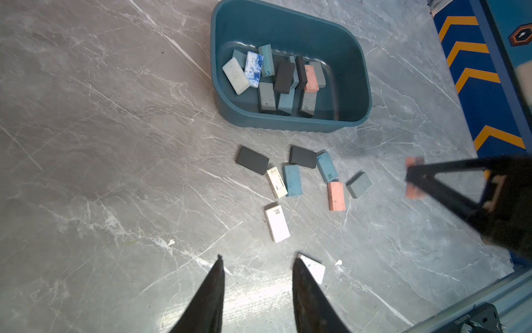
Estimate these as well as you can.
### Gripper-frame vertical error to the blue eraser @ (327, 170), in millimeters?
Down by 61 millimeters.

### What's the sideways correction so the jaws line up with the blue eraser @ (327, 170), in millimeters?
Right by 112 millimeters.

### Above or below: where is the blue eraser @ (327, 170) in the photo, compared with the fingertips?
Above.

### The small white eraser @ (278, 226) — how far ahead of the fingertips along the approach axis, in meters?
0.136 meters.

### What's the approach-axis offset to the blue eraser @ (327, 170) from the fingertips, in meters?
0.208 meters.

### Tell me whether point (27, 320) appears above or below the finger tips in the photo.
Below.

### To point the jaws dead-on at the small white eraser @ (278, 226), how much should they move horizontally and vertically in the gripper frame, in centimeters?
Right by 2.5 centimeters, then down by 10.5 centimeters.

